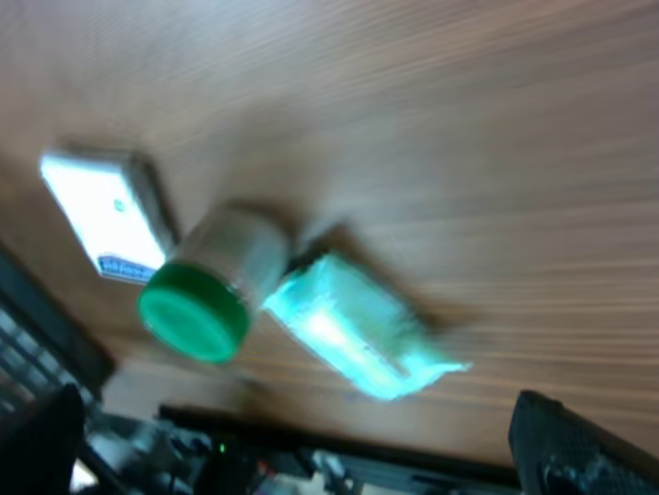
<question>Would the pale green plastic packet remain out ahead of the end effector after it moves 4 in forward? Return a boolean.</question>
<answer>True</answer>
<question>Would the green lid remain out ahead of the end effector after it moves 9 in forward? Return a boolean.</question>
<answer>False</answer>
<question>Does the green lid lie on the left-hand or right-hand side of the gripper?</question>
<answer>Left.</answer>
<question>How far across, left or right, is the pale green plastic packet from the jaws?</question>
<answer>1.3 in to the right.</answer>
